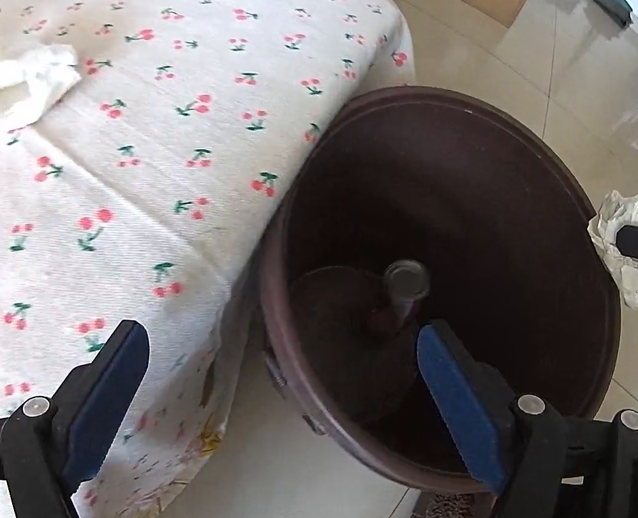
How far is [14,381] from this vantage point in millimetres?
104

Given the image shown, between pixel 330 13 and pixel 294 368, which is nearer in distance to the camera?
pixel 294 368

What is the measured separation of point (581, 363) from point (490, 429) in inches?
9.23

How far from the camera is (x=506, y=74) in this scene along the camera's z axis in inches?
32.15

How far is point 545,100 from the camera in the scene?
2.697 feet

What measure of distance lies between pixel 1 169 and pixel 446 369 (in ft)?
0.638

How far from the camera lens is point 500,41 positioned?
2.931 ft

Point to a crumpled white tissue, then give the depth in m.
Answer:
(13, 82), 0.132 m

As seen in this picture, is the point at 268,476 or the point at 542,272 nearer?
the point at 542,272

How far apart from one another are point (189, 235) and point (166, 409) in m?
0.071

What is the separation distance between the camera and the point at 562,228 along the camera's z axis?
275 mm

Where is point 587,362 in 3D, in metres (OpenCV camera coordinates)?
(0.195, 0.079, 0.228)

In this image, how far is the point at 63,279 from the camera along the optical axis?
0.123m

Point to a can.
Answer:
(402, 293)

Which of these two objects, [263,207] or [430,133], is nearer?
[263,207]

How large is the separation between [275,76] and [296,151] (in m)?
0.052

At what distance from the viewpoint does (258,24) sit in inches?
8.11

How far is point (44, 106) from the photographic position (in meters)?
0.146

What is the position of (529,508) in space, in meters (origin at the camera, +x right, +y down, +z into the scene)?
(0.035, 0.041, 0.048)

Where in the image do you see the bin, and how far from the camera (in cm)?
[520, 173], 28.3 cm
